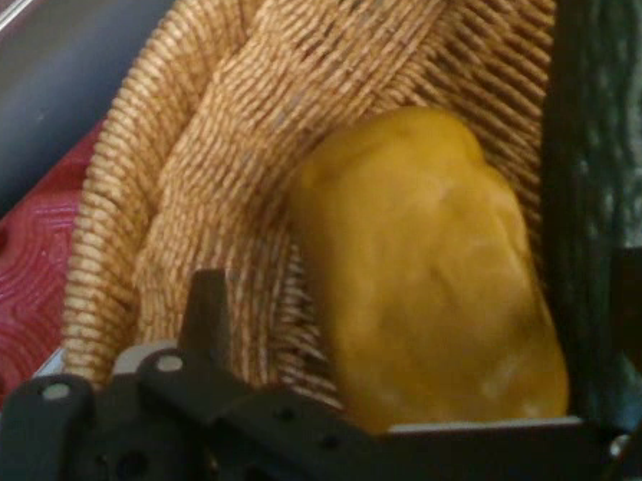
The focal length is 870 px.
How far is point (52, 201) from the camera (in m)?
0.512
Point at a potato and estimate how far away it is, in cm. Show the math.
Location: (428, 263)
Opposite edges: (315, 309), (530, 248)
Apparent size = sqrt((530 - 315)^2 + (309 - 248)^2) = 223 px
Actual size ≈ 5.4 cm
Distance from the camera = focal length * actual size / apparent size = 870 * 5.4 / 223 = 21.1 cm
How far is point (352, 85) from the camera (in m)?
0.262
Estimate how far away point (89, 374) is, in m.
0.180
